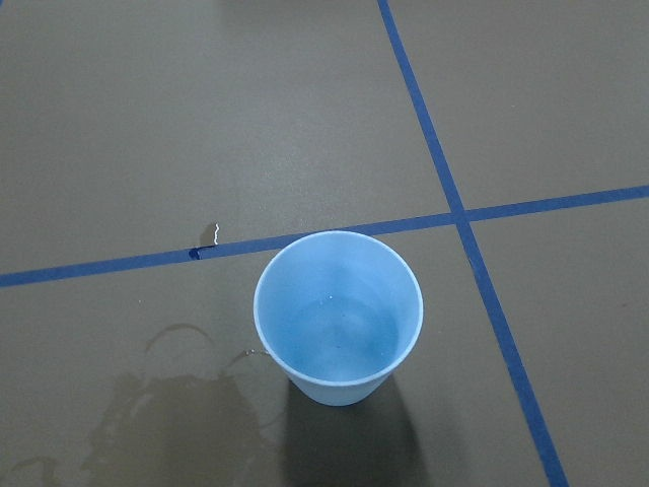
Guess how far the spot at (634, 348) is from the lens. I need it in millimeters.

Approximately 283mm.

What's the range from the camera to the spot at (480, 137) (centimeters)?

Approximately 37.4cm.

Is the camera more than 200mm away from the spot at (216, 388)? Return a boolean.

True

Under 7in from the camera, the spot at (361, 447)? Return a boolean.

False

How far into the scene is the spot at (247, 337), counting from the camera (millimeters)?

Approximately 291mm.

